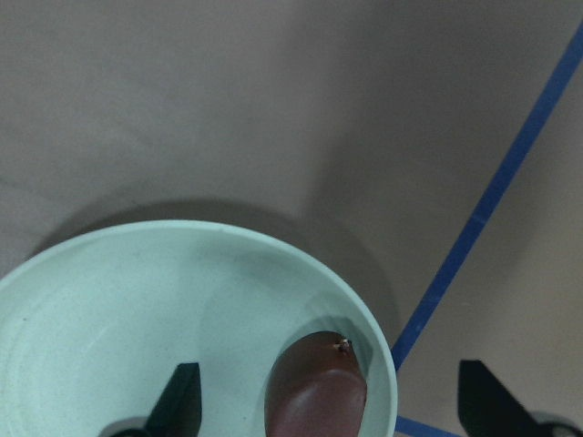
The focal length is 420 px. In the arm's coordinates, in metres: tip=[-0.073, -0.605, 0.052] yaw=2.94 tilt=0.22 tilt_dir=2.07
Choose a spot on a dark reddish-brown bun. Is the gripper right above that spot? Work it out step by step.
Dark reddish-brown bun: at (316, 391)
Going straight down, the gripper lands at: (306, 314)
Gap right in the picture ~ -0.001 m
Gap up in the picture ~ -0.018 m
Picture right, in the arm's axes = (cos(yaw), sin(yaw)) = (cos(2.94), sin(2.94)) = (-0.980, 0.200)
Picture up, in the arm's axes = (-sin(yaw), cos(yaw)) = (-0.200, -0.980)
Move = gap right * picture right + gap up * picture up = -0.001 * (-0.980, 0.200) + (-0.018) * (-0.200, -0.980) = (0.005, 0.017) m
New position = tip + move = (-0.073, -0.605) + (0.005, 0.017) = (-0.068, -0.588) m
Distance to move = sqrt(0.005**2 + 0.017**2) = 0.018 m
Lined up (within 0.02 m)? 0.018 < 0.02, so yes
